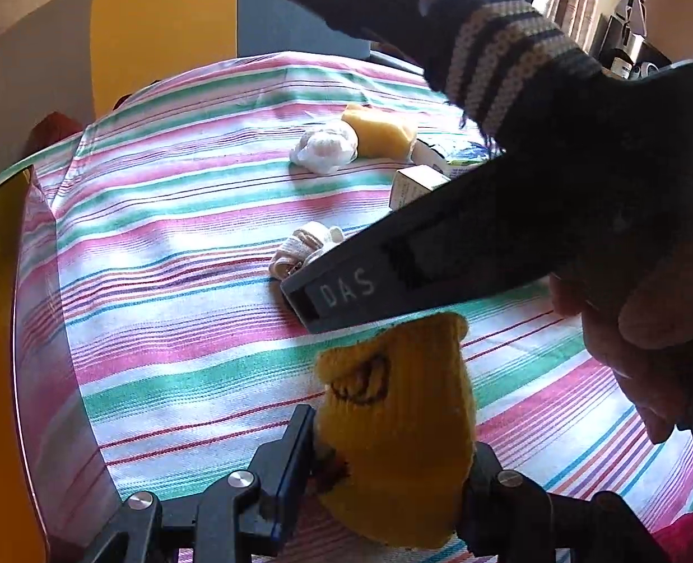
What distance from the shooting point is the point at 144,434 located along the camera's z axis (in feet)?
0.358

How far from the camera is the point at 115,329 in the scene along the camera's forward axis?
14.1 centimetres

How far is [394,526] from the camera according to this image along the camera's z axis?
0.078 m

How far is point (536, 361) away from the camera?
0.506 ft

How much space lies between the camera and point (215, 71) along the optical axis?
14.62 inches

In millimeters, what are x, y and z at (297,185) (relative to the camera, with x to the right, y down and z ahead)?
(-37, -72, 250)

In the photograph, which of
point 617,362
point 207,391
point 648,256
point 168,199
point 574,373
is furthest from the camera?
point 168,199

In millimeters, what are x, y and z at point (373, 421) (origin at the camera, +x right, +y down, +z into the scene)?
(6, 35, 80)

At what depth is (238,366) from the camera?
0.453 feet

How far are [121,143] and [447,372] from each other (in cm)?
39.0

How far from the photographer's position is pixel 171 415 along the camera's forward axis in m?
0.117

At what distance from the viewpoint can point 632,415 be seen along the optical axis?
129mm

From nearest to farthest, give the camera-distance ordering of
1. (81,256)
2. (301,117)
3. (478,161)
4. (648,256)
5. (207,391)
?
1. (648,256)
2. (207,391)
3. (81,256)
4. (478,161)
5. (301,117)

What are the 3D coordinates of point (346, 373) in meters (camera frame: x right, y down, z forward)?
(0.000, 0.024, 0.088)

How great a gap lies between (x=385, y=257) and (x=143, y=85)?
91.9cm

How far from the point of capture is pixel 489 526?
0.058 metres

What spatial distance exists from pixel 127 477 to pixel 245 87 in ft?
1.298

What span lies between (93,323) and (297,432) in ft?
0.418

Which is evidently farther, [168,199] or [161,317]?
[168,199]

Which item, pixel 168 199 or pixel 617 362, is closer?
pixel 617 362

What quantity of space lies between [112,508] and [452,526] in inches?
4.68

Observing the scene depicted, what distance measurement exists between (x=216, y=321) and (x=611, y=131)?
16.0 cm

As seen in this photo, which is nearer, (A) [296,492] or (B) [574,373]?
(A) [296,492]
